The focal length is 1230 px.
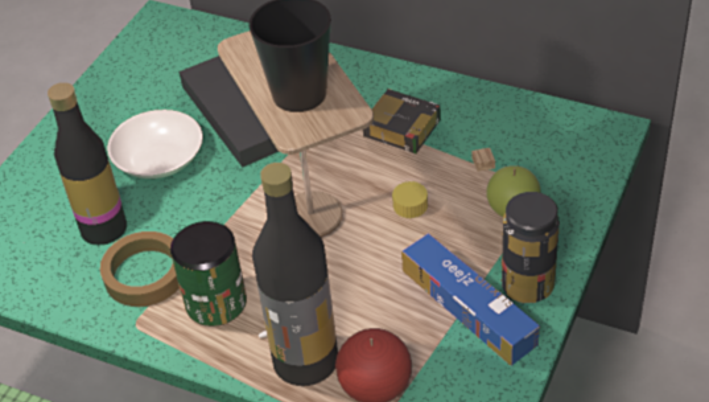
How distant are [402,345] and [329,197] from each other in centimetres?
29.9

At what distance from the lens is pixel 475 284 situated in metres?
1.417

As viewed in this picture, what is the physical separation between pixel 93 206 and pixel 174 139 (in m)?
0.204

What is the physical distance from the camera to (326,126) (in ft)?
4.387

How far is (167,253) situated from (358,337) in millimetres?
318

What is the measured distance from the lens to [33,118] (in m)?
2.655

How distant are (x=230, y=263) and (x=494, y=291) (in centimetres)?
30.3

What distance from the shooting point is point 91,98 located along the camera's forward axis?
1.748m

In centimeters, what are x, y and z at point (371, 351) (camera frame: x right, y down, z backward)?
(1.8, 16.0, -131.5)

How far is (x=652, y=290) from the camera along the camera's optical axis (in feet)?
7.279

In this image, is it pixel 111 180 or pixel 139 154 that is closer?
pixel 111 180

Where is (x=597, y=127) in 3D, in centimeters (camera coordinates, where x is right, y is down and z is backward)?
(32.7, -9.9, -163.9)

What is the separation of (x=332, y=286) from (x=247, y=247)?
12.6cm

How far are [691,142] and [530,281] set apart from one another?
3.905ft

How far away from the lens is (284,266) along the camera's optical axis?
4.078 feet

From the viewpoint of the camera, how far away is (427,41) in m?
1.877

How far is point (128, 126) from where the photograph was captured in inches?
65.51

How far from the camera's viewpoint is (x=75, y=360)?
2202 mm

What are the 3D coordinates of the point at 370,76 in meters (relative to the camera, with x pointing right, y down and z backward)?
(0.023, -0.177, -1.742)
